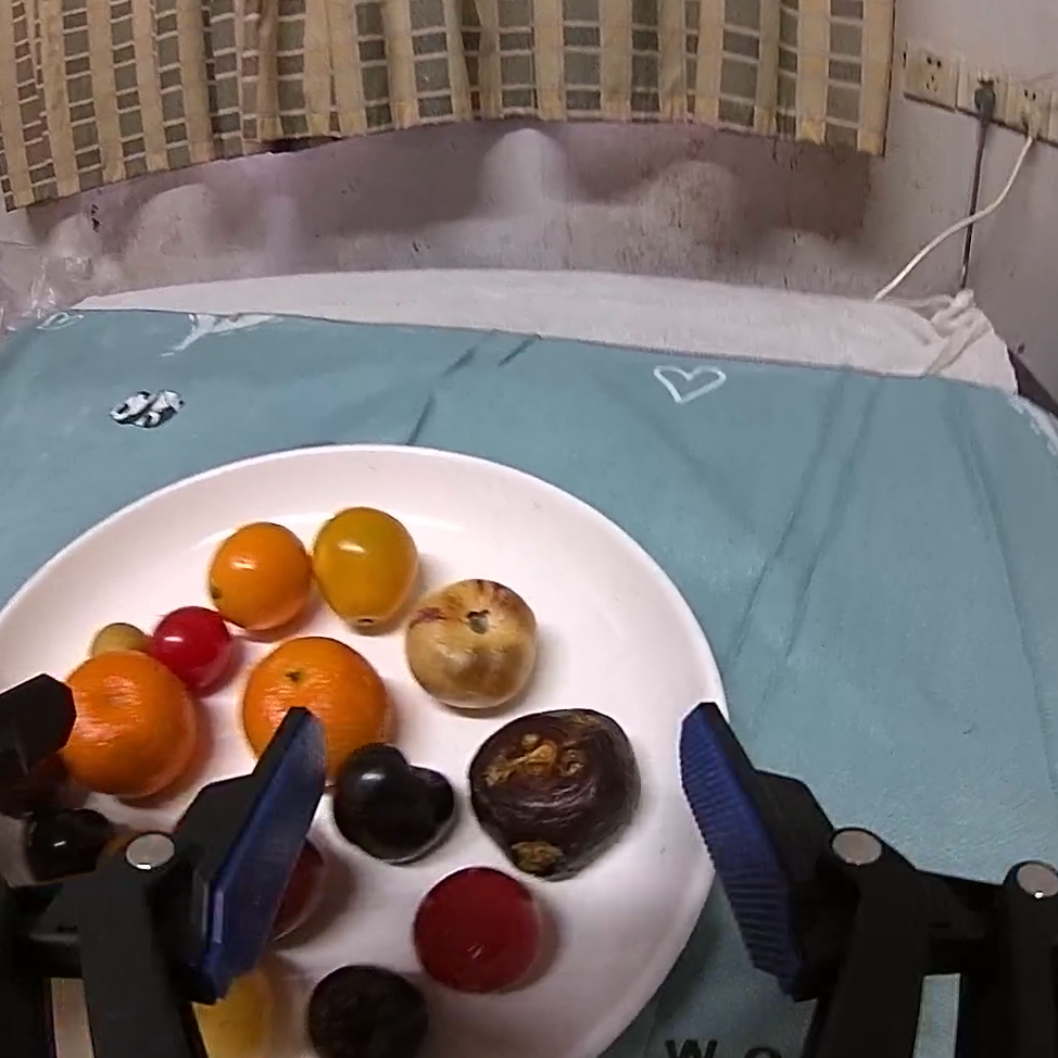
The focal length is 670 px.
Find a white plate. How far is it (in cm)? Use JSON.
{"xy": [626, 577], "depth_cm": 21.6}
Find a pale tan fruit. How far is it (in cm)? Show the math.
Location: (470, 642)
Endpoints: (404, 645), (538, 645)
Apparent size = 538 − 404 = 134 px
Physical size ≈ 4.0 cm
Distance from the camera = focal length × physical size / apparent size = 670 × 4.0 / 134 = 20.0 cm
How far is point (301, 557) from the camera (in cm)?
22.4
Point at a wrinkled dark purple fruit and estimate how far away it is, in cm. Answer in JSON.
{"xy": [555, 791], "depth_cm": 15.7}
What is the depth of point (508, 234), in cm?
91.8
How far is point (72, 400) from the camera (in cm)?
39.6
